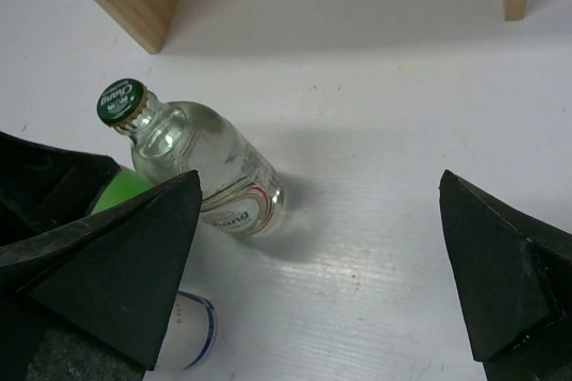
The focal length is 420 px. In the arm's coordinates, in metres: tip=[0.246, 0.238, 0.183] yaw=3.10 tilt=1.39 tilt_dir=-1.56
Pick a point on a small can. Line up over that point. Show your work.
Small can: at (186, 332)
Going straight down, the gripper lands at: (401, 275)
Gap right in the image ≈ -0.138 m
Gap up in the image ≈ -0.038 m
Image right, in the arm's axes = (cos(yaw), sin(yaw)) = (cos(3.10), sin(3.10)) = (-0.999, 0.042)
Image up, in the arm's axes = (-sin(yaw), cos(yaw)) = (-0.042, -0.999)
Move = gap right × image right + gap up × image up = -0.138 × (-0.999, 0.042) + (-0.038) × (-0.042, -0.999) = (0.139, 0.032) m
New position = tip + move = (0.246, 0.238) + (0.139, 0.032) = (0.385, 0.270) m
Distance to move = √(0.139² + 0.032²) = 0.143 m
Lined up before moving (within 0.02 m)? 0.143 ≥ 0.02, so no
